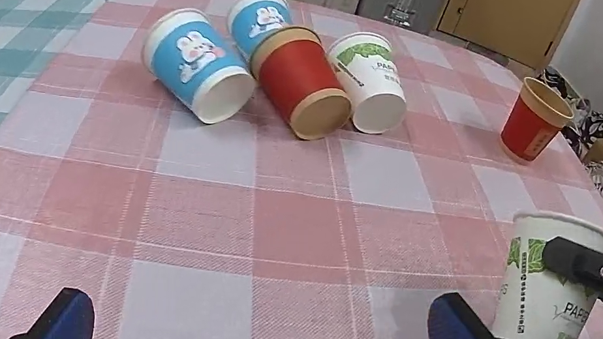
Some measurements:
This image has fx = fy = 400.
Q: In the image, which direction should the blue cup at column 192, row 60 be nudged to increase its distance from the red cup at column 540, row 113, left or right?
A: Left
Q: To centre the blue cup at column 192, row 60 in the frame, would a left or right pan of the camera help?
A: Left
